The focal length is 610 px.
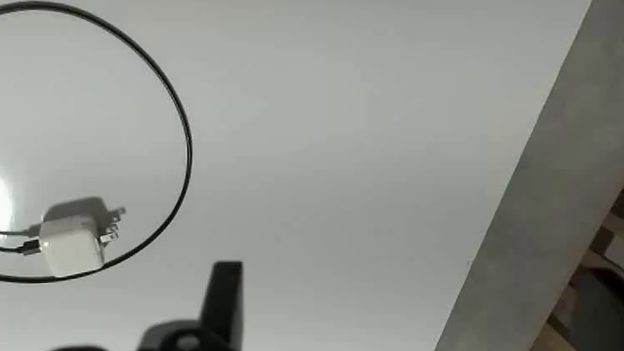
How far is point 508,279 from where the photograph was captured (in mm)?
718

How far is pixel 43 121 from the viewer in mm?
475

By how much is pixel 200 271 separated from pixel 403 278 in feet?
0.734

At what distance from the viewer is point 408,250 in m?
0.647

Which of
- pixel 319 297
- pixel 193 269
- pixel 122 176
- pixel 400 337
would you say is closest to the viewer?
pixel 122 176

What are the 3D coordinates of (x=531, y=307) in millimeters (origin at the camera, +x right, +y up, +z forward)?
(273, -165, 757)

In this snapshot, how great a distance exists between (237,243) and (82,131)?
0.176 metres

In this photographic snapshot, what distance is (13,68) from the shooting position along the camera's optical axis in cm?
45.2

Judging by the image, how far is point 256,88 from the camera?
511 millimetres

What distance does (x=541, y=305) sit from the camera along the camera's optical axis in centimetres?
76.0

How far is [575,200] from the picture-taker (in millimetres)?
689

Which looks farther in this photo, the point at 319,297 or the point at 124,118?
the point at 319,297

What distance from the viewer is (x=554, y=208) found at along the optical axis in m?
0.685

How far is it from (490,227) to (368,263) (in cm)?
14.3

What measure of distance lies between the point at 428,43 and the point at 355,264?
0.235 m

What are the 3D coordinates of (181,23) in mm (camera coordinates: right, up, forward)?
(-99, 114, 469)

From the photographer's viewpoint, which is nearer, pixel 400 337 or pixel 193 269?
pixel 193 269
